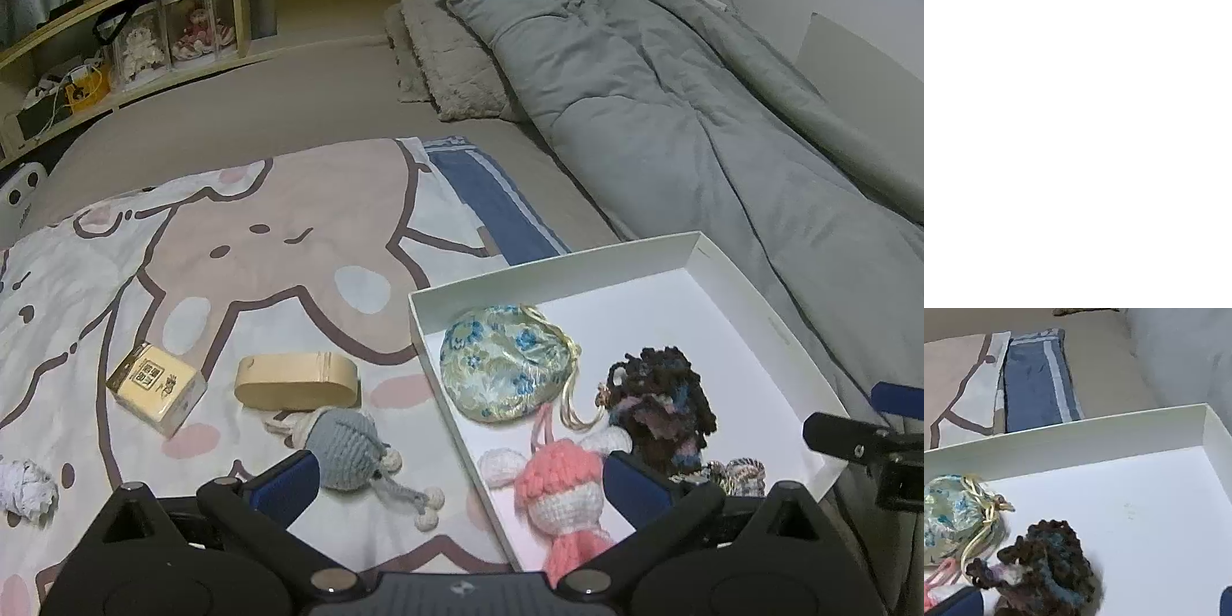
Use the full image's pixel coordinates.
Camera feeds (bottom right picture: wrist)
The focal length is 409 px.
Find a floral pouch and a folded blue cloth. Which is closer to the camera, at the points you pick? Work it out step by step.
Floral pouch: pixel (943, 516), depth ~ 31.6 cm
Folded blue cloth: pixel (1037, 379), depth ~ 49.7 cm
Depths: 31.6 < 49.7
Closer: floral pouch
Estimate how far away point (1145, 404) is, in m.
0.49
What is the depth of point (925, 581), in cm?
29.2
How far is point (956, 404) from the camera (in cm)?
46.9
